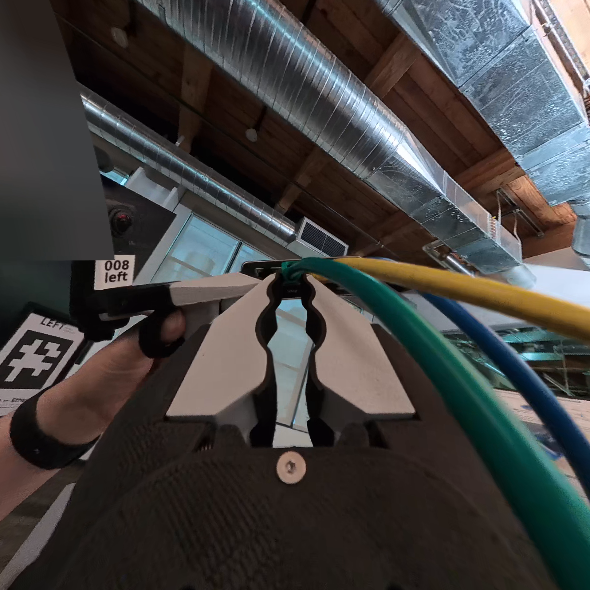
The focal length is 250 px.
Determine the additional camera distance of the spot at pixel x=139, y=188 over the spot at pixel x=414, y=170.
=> 0.89 meters
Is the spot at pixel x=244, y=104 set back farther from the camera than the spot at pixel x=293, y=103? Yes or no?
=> yes
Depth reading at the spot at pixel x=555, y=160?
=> 1.54 meters
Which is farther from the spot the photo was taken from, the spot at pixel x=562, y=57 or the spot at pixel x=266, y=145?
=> the spot at pixel x=266, y=145
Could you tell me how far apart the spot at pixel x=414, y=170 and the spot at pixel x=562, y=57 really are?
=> 1.03 meters
